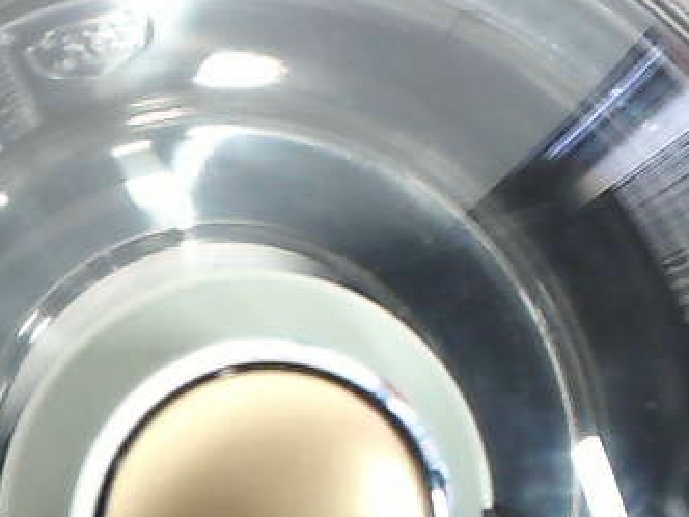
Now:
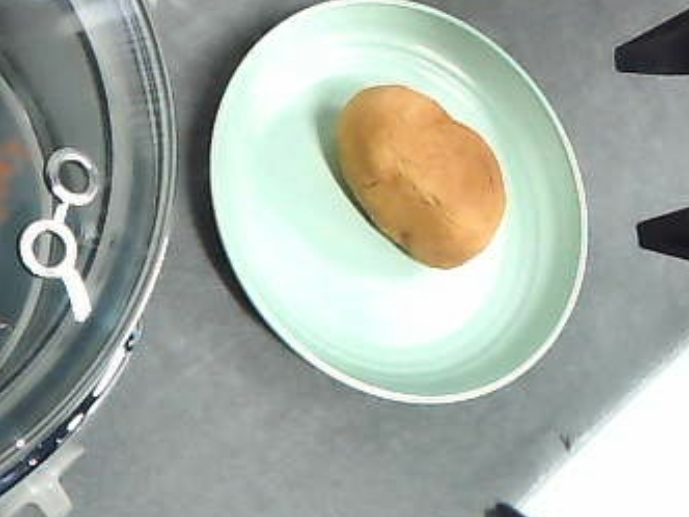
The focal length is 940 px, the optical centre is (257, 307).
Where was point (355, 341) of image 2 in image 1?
out of view
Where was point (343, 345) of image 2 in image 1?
out of view
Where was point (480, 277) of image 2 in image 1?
out of view
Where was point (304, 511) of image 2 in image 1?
out of view
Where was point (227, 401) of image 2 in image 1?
out of view
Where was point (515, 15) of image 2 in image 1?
out of view
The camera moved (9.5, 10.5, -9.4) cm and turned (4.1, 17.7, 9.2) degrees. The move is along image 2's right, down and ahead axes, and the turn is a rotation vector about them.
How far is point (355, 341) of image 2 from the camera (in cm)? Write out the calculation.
Match in image 1: out of view, so can't triangulate
Depth by eye ≈ 45.0 cm
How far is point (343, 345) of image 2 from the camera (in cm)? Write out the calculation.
Match in image 1: out of view, so can't triangulate
Depth by eye ≈ 44.6 cm
